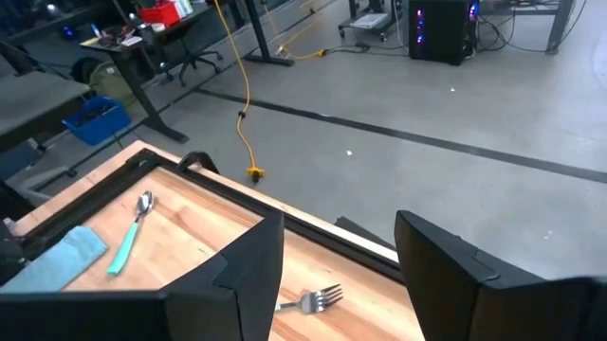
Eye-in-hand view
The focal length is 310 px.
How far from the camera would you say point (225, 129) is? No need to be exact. around 255 cm
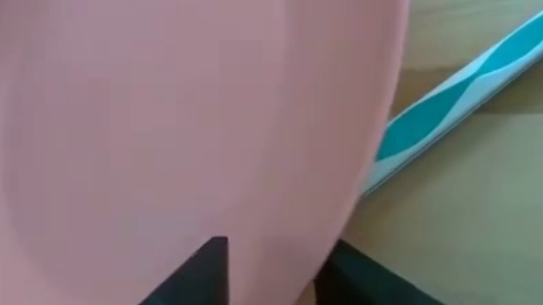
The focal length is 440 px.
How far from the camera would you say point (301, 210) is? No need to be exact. around 11 cm
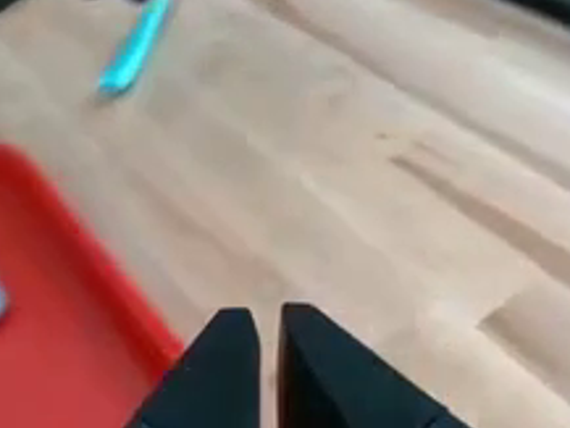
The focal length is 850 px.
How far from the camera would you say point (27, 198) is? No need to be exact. around 52 cm
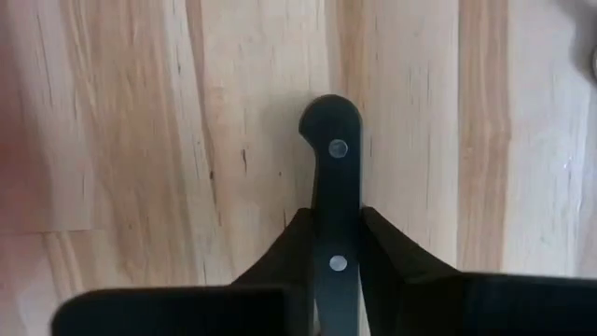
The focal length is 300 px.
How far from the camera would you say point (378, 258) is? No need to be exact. around 7 cm
